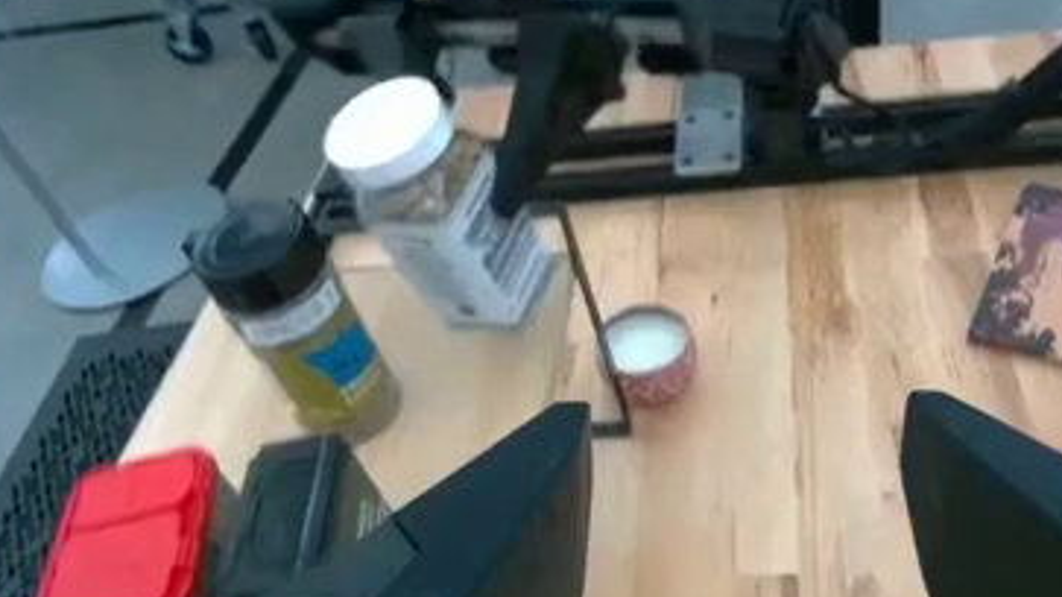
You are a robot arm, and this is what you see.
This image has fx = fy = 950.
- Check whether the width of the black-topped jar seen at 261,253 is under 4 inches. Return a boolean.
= true
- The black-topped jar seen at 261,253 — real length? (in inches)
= 4.3
